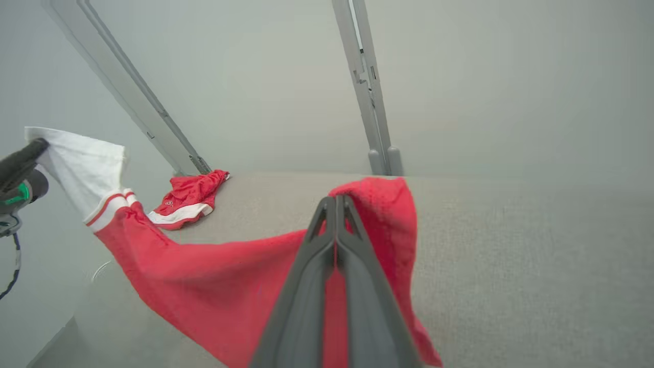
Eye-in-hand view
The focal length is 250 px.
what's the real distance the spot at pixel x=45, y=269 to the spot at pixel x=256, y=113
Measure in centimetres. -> About 95.0 centimetres
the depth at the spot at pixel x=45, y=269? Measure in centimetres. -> About 85.2 centimetres
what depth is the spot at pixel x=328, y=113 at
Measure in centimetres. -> About 83.7 centimetres
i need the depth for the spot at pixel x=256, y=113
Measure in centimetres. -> About 96.3 centimetres
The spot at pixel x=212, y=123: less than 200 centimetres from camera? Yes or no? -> Yes
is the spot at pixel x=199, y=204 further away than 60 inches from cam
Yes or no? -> No
